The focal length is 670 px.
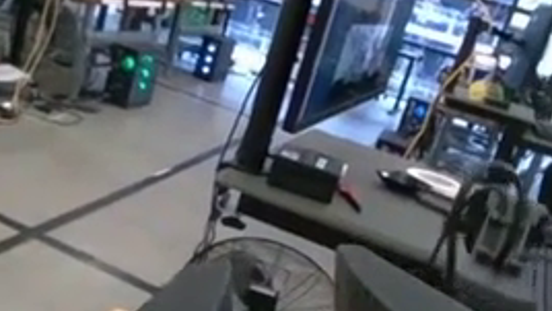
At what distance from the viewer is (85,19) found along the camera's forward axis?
4678 mm

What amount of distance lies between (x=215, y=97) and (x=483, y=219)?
17.920 ft

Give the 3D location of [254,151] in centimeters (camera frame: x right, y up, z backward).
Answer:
(-4.0, 0.7, -114.0)

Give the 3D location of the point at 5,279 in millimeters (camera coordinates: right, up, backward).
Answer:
(-1018, -463, -2416)

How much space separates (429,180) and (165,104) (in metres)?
4.355

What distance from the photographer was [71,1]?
15.058ft

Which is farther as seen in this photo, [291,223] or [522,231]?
[291,223]

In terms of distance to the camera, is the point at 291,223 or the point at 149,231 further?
the point at 149,231

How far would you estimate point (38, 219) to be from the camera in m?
2.940

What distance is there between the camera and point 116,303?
248.1 centimetres

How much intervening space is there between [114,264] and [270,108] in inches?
73.77

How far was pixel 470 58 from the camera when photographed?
3.407 meters

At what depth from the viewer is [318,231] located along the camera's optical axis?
1.061m

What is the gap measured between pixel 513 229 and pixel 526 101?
3.096 m

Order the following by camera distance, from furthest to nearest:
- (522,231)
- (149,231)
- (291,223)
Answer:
(149,231)
(291,223)
(522,231)

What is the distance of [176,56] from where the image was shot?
6151 mm

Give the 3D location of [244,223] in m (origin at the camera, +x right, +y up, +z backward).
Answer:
(-0.058, -0.117, -1.158)

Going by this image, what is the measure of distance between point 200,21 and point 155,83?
0.856m

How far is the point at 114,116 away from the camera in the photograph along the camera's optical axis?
188.26 inches

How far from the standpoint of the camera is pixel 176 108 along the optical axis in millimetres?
5446

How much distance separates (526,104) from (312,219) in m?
2.803

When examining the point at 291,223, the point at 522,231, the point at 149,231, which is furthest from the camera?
the point at 149,231
